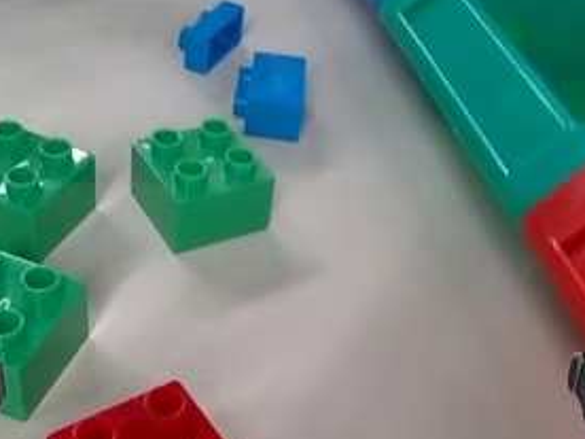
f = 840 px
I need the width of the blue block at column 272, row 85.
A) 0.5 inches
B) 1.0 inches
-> B
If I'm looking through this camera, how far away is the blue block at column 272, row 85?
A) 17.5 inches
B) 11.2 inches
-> B
